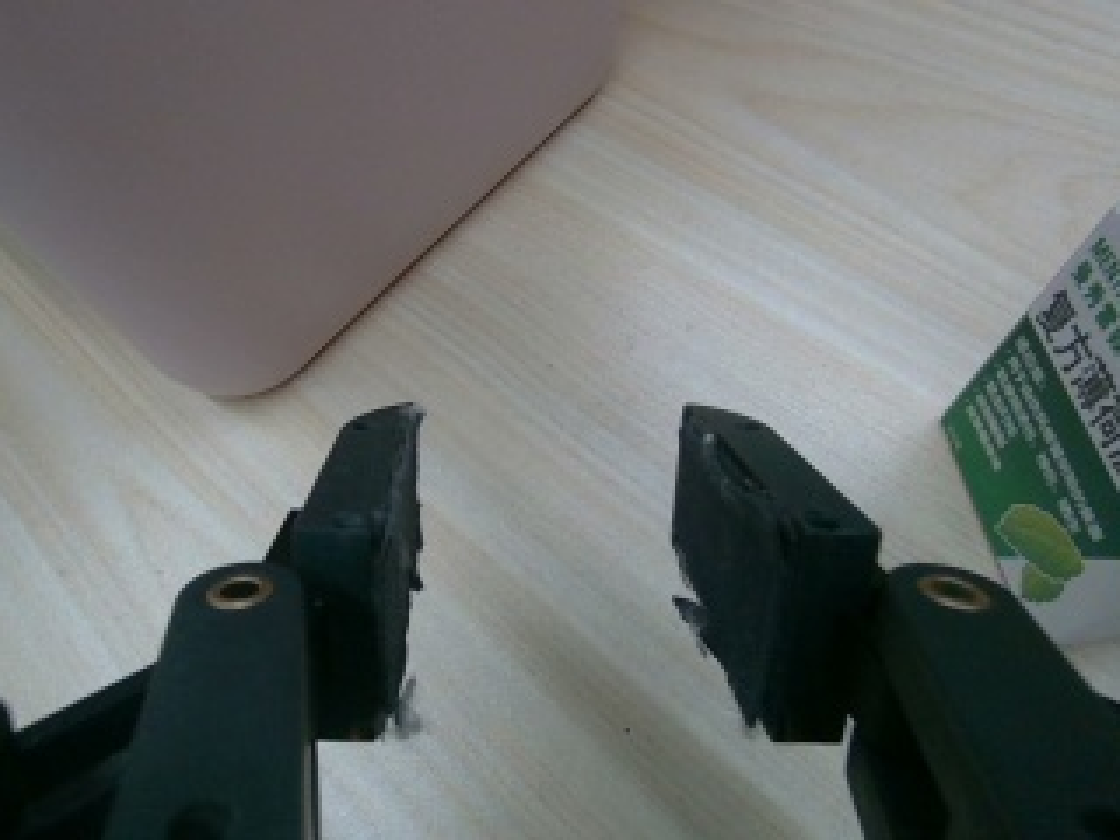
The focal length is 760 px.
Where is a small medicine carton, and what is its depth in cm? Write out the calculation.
Pixel: (1083, 421)
Edge pixels: (1085, 239), (1085, 638)
Size in pixels = 638 - 239 = 399 px
True size ≈ 6.0 cm
Distance = focal length · true size / size in pixels = 760 · 6.0 / 399 = 11.4 cm
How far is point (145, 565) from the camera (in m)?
0.161
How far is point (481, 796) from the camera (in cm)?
13.1
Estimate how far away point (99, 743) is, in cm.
6.5
